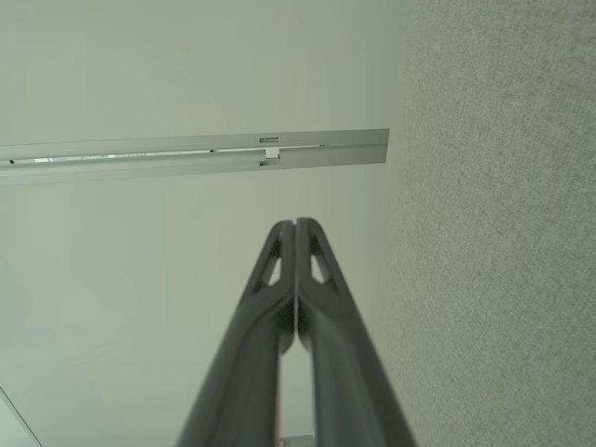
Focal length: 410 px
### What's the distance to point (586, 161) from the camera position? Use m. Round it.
It's about 0.16 m away.

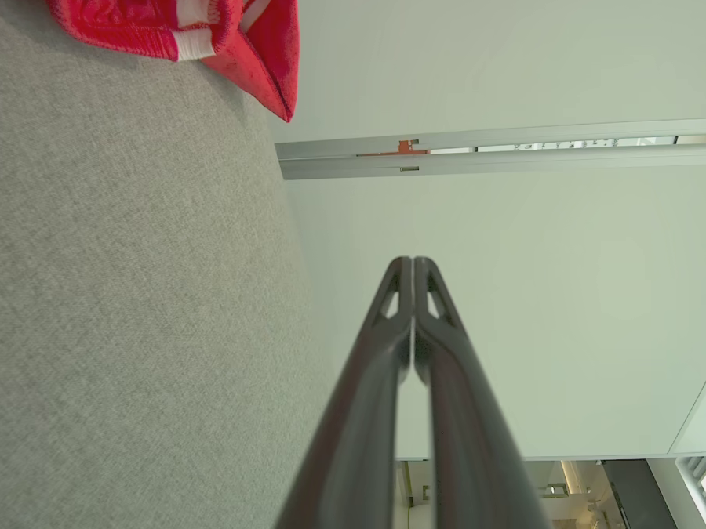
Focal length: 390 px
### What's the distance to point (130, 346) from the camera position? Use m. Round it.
It's about 0.20 m away.

